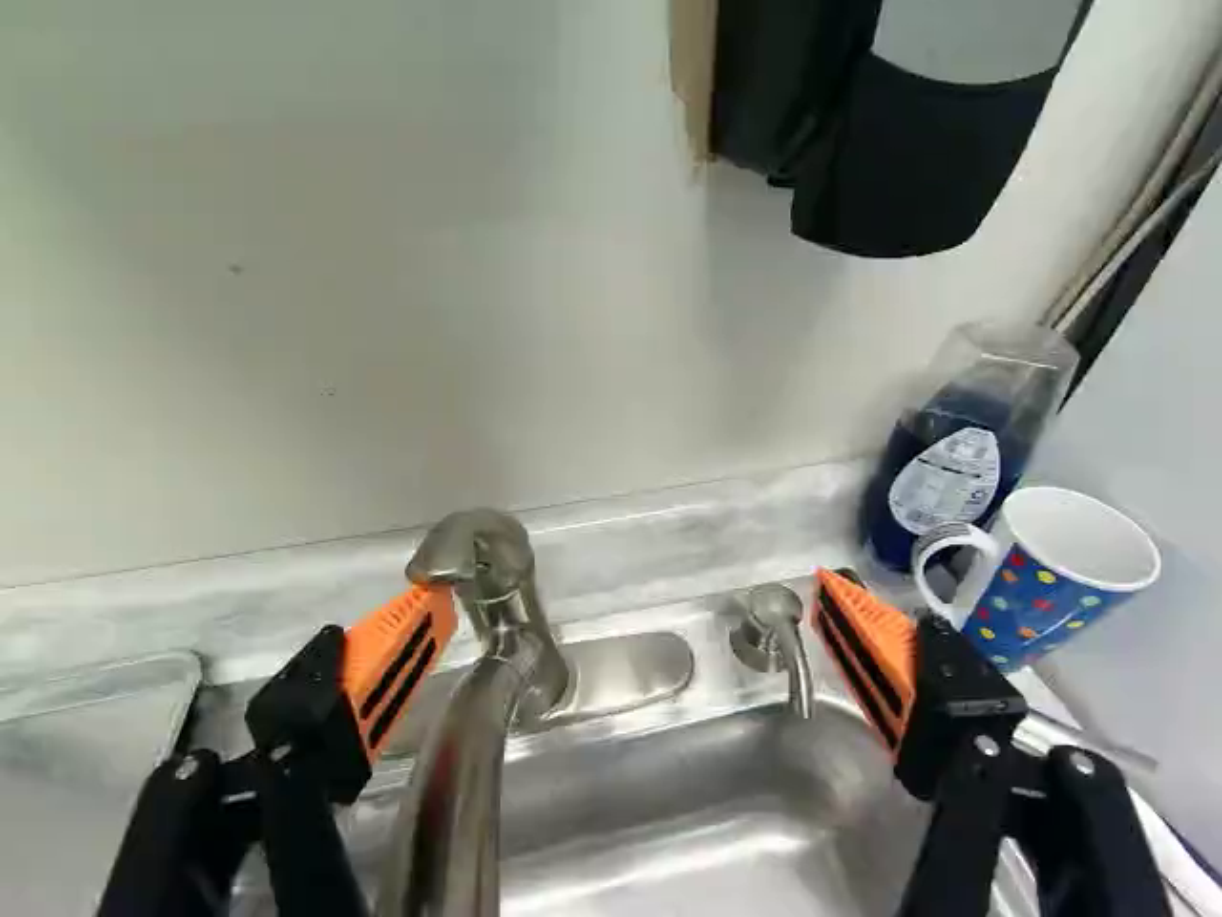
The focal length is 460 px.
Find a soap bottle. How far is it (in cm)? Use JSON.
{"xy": [961, 444], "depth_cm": 31.9}
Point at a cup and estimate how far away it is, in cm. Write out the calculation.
Position in the image: (1062, 554)
Endpoints: (998, 510), (1079, 631)
Apparent span = sqrt((1079 - 998)^2 + (631 - 510)^2) = 146 px
Actual span ≈ 9.3 cm
Depth = focal length * actual span / apparent span = 460 * 9.3 / 146 = 29.3 cm
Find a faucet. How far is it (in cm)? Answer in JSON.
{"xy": [443, 864], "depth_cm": 13.0}
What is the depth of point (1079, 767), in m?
0.096
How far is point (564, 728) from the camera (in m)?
0.345
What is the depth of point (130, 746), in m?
0.333
